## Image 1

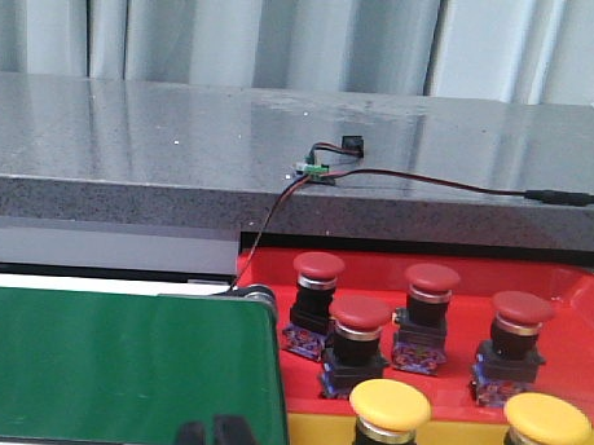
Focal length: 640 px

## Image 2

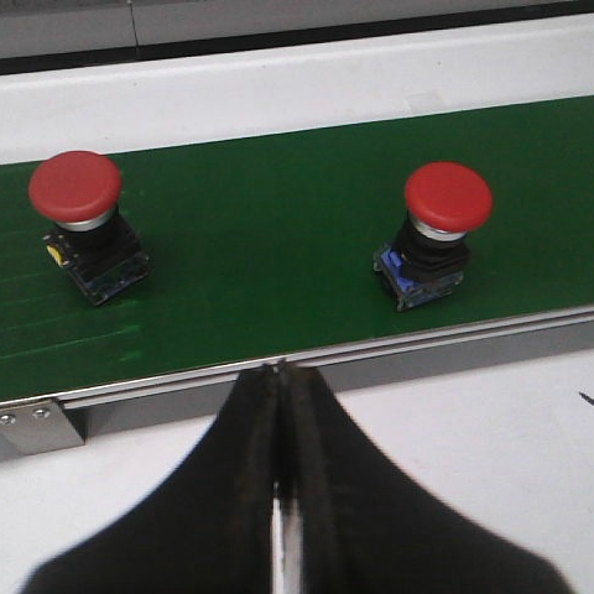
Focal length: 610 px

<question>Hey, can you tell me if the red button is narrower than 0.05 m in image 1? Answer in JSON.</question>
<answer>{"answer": true}</answer>
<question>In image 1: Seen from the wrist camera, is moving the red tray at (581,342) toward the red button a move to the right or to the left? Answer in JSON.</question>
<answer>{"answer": "left"}</answer>
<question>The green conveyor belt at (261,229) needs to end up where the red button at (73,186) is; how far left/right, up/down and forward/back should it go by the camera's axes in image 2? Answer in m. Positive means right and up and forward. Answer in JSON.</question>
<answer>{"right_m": -0.078, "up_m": 0.013, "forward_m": -0.084}</answer>
